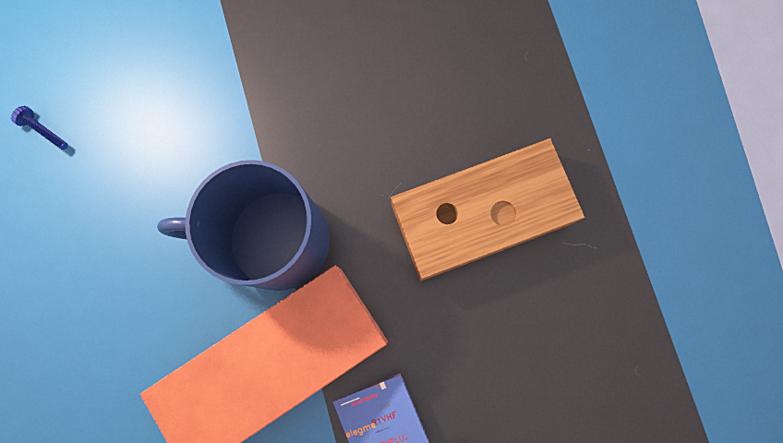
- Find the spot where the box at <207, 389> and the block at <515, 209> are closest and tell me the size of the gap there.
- 5.2 centimeters
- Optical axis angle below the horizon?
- 81°
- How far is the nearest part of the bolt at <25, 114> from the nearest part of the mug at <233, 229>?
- 14.6 centimeters
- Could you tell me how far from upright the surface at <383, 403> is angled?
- 70°
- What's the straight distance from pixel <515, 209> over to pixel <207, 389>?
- 28.6 centimeters
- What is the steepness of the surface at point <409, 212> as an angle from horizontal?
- 0°
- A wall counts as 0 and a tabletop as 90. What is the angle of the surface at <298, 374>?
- 90°
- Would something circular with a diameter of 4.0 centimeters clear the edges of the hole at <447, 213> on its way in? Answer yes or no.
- no
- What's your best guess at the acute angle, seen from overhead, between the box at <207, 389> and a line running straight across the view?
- 34°
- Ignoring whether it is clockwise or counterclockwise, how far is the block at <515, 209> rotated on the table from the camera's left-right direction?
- 20°
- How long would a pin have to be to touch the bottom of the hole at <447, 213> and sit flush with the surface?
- 2.3 centimeters
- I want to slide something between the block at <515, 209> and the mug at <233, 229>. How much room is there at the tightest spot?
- 6.0 centimeters
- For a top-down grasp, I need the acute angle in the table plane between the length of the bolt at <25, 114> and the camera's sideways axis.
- 35°
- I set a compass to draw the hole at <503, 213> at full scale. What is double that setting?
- 2.1 centimeters
